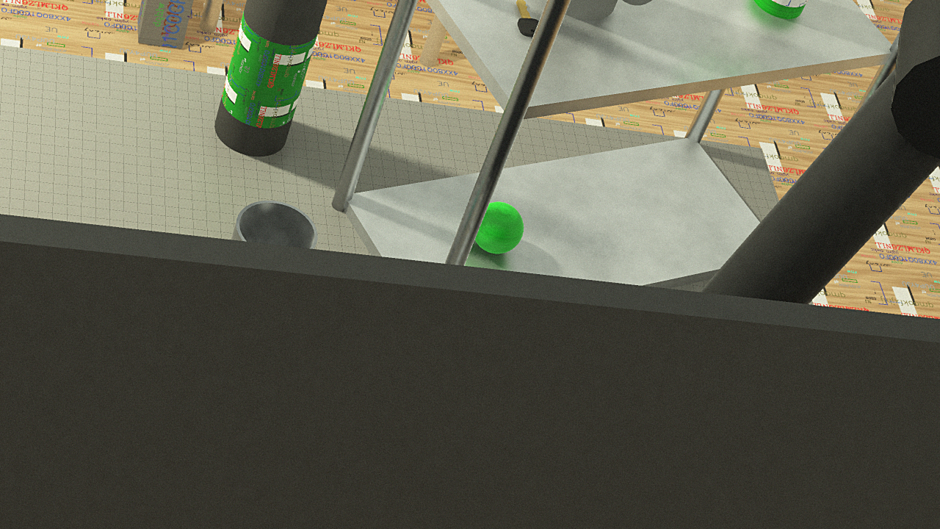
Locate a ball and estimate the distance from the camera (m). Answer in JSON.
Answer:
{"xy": [500, 228], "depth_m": 1.972}

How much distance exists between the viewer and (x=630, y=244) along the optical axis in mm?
2079

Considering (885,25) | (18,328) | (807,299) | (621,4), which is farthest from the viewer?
(885,25)

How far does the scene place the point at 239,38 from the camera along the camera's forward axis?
1.957 metres

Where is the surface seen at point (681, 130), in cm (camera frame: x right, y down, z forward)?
(37.1, -23.4, 346.4)

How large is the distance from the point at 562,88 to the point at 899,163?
13.48 inches

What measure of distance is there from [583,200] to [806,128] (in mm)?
1556

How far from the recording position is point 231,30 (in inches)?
130.15

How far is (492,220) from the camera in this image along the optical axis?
6.474 feet

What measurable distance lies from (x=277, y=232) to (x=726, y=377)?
0.779 meters

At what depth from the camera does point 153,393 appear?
1130mm

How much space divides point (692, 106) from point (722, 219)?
1.396 metres

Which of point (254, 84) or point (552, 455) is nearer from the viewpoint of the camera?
point (552, 455)

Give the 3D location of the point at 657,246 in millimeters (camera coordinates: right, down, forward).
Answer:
(198, -19, 2089)

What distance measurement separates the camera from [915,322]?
1.193 meters

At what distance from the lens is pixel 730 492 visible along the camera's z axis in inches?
49.99

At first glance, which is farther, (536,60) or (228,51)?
(228,51)

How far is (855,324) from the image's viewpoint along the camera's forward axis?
1176 mm
